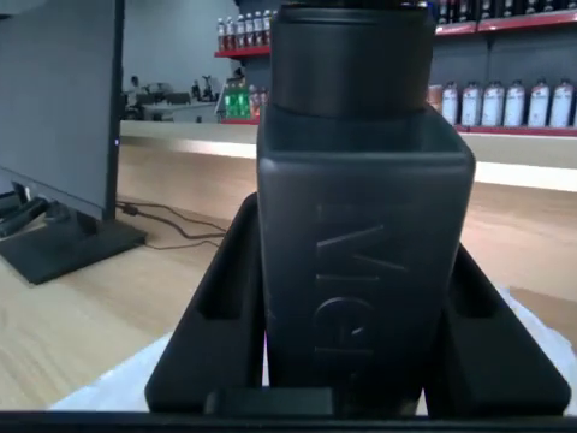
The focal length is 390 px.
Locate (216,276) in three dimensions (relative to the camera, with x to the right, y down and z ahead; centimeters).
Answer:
(-1.6, 1.4, 9.0)

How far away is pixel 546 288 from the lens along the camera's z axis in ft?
1.411

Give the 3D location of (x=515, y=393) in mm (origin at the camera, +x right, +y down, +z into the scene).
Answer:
(38, 30, 64)

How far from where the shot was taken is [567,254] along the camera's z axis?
40.5cm

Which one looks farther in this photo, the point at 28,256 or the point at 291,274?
the point at 28,256

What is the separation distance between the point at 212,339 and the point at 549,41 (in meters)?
1.986

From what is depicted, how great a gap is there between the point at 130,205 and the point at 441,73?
1.598 m

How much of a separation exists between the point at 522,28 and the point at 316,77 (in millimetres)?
1964

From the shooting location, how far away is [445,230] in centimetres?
6.5

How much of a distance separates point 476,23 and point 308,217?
71.91 inches

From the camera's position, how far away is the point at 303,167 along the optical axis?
0.061 metres

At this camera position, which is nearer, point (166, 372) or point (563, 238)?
point (166, 372)

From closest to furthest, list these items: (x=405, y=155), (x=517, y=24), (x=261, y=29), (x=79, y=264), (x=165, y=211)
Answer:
(x=405, y=155) < (x=79, y=264) < (x=165, y=211) < (x=517, y=24) < (x=261, y=29)

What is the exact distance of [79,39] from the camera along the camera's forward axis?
20.43 inches

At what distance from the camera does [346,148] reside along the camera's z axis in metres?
0.062

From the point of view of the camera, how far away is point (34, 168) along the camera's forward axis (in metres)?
0.661

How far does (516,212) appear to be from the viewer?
0.424 metres

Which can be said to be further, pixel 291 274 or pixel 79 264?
pixel 79 264

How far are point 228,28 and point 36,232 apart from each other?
1.707 meters

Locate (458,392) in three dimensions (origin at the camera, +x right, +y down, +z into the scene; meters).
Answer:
(0.031, 0.032, 0.070)

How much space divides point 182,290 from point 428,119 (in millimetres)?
501

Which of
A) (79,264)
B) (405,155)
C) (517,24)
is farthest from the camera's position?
(517,24)

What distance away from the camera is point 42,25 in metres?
0.607
